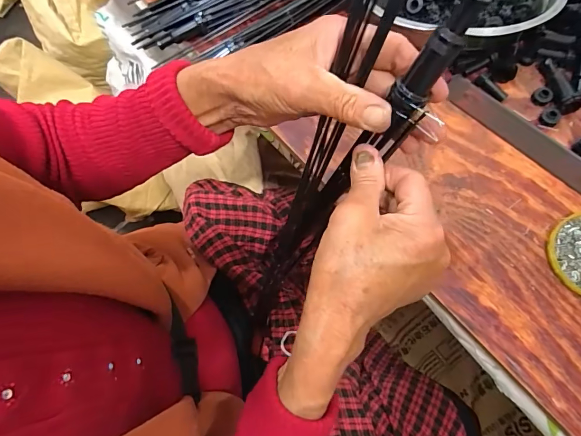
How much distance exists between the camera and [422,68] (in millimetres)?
220

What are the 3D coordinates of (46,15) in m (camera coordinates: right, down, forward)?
(-0.718, -0.595, 1.100)

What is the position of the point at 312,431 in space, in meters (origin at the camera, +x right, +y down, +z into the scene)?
(0.013, 0.130, 0.230)

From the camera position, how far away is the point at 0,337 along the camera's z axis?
0.165 metres

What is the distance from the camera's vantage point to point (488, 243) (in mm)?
374

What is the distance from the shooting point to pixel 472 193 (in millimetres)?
393

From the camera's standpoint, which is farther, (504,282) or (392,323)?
(392,323)

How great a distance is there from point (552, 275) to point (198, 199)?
17.13 inches

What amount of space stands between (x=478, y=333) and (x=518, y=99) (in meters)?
0.265

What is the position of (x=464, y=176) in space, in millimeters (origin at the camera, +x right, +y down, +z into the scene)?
(183, -44, 401)

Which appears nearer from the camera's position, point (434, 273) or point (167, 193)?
point (434, 273)

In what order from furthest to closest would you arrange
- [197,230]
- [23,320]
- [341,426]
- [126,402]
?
[197,230], [341,426], [126,402], [23,320]

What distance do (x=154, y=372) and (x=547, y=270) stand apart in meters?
0.357

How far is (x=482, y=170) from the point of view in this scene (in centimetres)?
40.2

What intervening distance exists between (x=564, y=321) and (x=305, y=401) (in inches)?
10.48

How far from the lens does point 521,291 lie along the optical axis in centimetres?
35.5

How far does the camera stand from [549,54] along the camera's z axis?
428 mm

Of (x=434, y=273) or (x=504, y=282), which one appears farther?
(x=504, y=282)

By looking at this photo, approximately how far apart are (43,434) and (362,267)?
0.177 metres

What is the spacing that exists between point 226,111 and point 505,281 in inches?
11.72

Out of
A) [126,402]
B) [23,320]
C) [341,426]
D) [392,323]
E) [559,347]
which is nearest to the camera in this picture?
[23,320]

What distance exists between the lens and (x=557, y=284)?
0.355 meters

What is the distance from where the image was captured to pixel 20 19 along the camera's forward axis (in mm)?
1818
